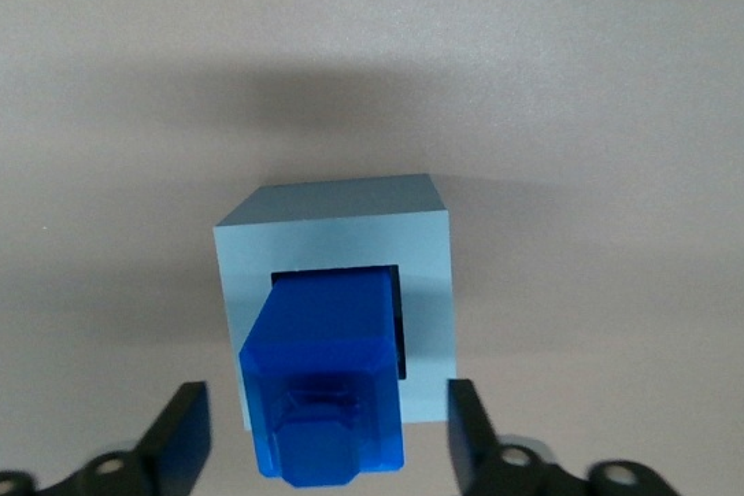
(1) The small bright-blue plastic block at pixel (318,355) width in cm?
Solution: roughly 4.4 centimeters
